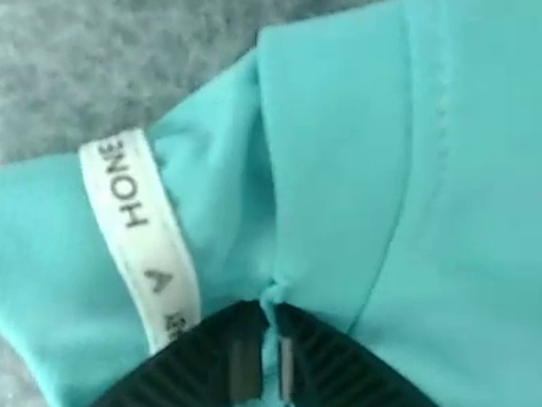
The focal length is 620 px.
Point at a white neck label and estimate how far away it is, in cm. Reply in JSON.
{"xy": [143, 236], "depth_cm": 9.8}
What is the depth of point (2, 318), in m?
0.098
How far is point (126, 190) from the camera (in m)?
0.095
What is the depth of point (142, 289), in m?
0.103
